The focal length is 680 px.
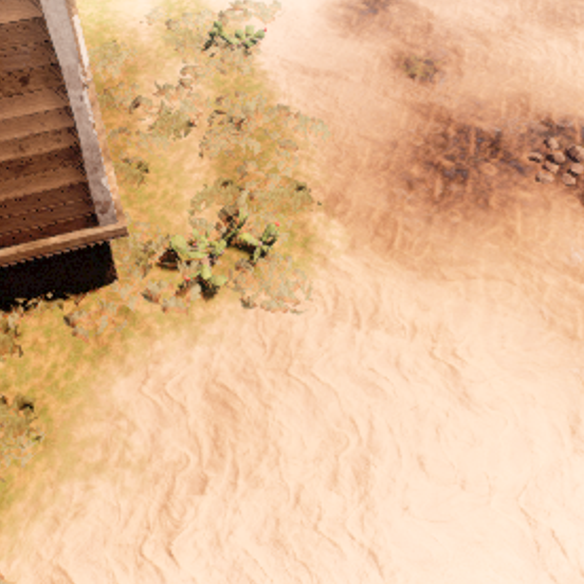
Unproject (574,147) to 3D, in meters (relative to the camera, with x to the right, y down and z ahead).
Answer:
(3.51, -1.89, 8.69)

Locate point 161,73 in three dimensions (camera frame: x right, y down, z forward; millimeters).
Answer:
(-2023, -3413, 9924)

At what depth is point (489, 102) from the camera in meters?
9.45

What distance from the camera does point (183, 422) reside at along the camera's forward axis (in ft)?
21.2

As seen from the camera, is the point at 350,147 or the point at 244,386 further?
the point at 350,147

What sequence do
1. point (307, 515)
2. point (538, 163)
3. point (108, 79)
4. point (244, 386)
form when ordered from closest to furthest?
point (307, 515) → point (244, 386) → point (538, 163) → point (108, 79)

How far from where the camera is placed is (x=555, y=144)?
8779mm

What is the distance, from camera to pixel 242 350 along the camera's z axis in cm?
691

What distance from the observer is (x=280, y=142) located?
28.9 feet

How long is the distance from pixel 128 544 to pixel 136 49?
755 cm

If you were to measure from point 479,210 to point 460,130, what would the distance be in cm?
151

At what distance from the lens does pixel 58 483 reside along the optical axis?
6.08m

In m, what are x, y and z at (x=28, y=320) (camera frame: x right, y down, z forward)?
(-2.79, 0.26, 7.10)

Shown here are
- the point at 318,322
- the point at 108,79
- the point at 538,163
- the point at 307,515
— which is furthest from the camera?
the point at 108,79

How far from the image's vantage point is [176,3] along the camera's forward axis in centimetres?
1135

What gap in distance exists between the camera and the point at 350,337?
7.05 metres

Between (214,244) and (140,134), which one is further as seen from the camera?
(140,134)

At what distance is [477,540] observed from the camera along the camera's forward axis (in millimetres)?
5921

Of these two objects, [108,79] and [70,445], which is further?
[108,79]

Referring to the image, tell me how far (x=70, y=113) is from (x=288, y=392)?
325cm

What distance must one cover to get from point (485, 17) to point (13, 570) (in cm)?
1006

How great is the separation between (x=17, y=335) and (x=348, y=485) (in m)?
3.52

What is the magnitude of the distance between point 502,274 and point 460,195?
3.98 feet
